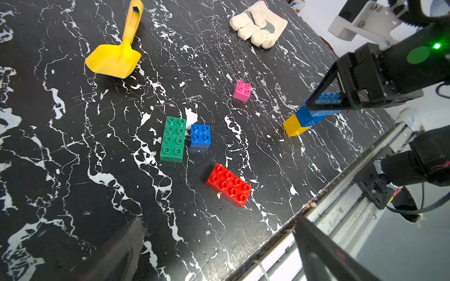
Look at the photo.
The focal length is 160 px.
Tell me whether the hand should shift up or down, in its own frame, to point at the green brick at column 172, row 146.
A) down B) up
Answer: A
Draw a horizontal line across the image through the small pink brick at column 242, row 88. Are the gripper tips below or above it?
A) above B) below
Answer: B
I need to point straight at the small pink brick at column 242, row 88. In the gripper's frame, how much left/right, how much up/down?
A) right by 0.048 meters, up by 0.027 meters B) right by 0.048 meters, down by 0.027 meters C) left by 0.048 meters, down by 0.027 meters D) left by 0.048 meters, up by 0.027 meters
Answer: A
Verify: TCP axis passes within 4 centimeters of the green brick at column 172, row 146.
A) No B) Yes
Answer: A
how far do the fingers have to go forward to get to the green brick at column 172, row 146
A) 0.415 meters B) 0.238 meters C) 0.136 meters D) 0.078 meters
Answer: C
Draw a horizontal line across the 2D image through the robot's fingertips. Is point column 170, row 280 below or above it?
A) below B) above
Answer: A
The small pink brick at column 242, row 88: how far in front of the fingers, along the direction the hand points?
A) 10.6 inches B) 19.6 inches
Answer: A
